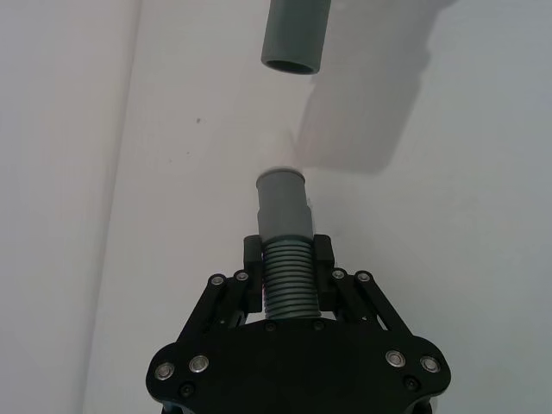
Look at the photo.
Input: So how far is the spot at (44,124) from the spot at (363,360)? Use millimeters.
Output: 518 mm
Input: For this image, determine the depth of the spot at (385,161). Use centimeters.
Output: 20.1 cm
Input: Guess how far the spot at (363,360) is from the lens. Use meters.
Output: 0.095 m
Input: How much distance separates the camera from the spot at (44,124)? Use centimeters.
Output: 45.5 cm
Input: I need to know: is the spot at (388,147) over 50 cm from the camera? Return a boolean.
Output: false
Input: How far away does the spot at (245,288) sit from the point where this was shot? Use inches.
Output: 5.5 in
